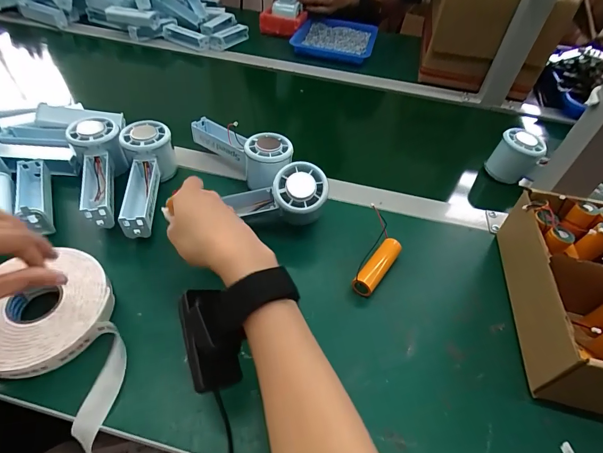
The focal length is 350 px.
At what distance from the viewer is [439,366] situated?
310 millimetres

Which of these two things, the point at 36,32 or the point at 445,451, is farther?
the point at 36,32

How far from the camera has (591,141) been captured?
32.8 cm

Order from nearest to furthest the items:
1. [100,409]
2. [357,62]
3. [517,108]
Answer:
[100,409] < [517,108] < [357,62]

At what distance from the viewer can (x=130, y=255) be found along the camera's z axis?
36.8 centimetres

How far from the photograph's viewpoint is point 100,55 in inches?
31.41

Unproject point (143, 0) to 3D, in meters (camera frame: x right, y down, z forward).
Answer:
(-0.344, -0.493, 0.759)

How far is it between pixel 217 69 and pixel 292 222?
0.537m

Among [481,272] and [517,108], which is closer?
[481,272]

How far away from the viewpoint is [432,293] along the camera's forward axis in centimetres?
36.6

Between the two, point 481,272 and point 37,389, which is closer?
point 37,389

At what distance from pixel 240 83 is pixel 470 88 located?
51.8 cm

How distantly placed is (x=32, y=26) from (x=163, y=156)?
2.142 feet

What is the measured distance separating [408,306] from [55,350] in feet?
1.032

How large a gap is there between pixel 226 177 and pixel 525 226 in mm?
353

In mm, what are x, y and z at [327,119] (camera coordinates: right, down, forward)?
(87, -363, 1184)

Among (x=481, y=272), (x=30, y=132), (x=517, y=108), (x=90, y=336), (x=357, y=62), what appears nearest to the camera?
(x=90, y=336)

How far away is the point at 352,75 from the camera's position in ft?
2.216

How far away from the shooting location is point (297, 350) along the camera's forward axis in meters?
0.223

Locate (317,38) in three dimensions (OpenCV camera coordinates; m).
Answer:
(0.038, -0.449, 0.830)

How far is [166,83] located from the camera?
2.767 feet

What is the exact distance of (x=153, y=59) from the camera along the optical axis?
77.6 centimetres

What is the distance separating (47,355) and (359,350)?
25.9 cm
